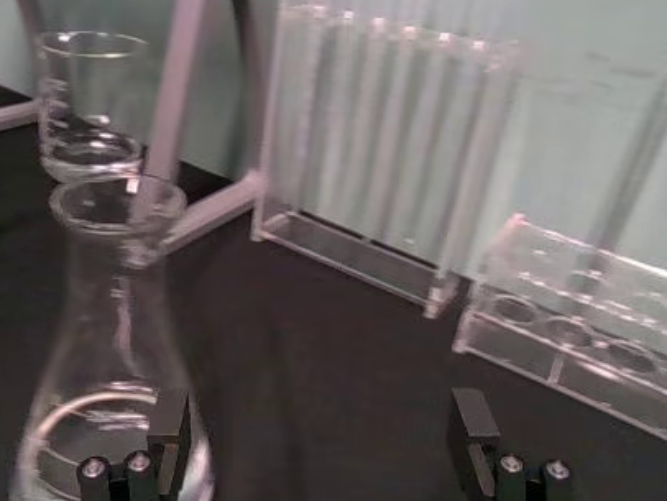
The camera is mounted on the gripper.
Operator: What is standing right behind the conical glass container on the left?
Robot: A clear glass beaker
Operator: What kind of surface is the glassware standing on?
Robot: A dark, black tabletop
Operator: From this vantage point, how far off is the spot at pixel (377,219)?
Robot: 0.537 metres
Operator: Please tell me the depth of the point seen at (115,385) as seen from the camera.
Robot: 0.238 metres
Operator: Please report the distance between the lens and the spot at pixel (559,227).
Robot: 0.464 metres
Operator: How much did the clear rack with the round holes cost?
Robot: I can't tell its price from a photo.
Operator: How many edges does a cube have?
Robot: A cube has twelve edges.
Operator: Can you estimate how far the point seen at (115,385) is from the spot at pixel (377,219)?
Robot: 0.330 metres
